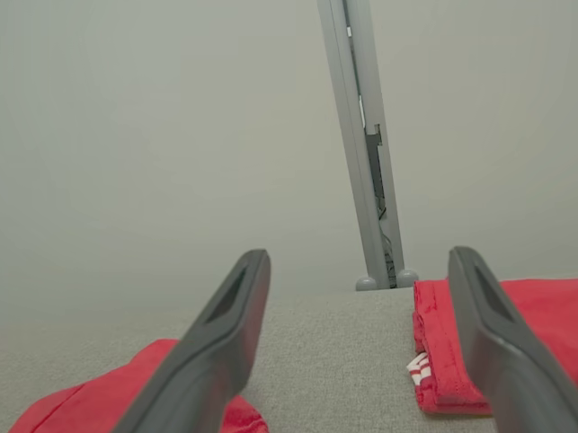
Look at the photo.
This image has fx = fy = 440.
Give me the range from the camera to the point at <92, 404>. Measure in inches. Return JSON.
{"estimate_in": 9.8}

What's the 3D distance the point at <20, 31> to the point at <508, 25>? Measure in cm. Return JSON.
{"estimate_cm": 76.5}

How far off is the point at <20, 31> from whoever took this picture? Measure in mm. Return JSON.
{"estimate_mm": 778}

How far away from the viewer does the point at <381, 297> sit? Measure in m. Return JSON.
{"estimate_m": 0.456}

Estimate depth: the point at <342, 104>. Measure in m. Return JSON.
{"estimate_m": 0.686}

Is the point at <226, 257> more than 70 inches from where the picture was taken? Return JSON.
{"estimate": false}

